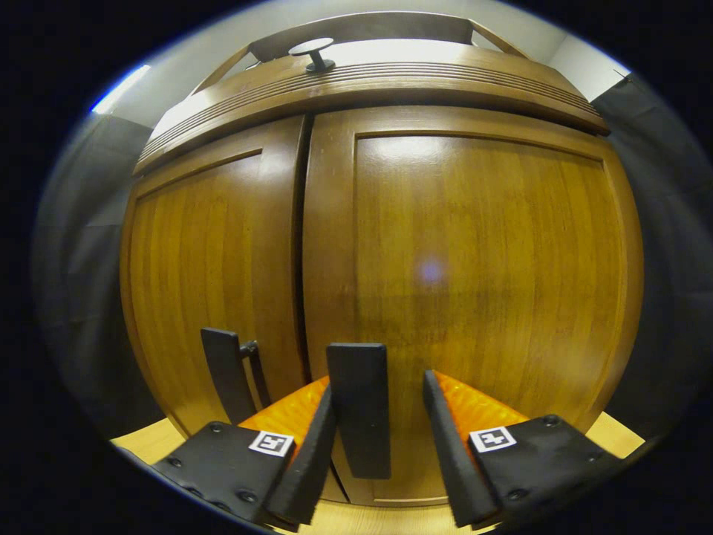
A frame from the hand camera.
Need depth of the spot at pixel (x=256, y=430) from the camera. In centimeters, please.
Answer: It's 7.2 centimeters away.
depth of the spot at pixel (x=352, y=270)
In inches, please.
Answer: The camera is 5.6 inches from the spot at pixel (x=352, y=270).
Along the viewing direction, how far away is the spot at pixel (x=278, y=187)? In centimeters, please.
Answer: I'd say 15.1 centimeters.
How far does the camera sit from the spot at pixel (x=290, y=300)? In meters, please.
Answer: Its depth is about 0.149 meters.
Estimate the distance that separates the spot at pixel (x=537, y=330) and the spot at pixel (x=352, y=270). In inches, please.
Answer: ~5.3 inches
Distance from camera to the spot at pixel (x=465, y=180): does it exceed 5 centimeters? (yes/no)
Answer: Yes.
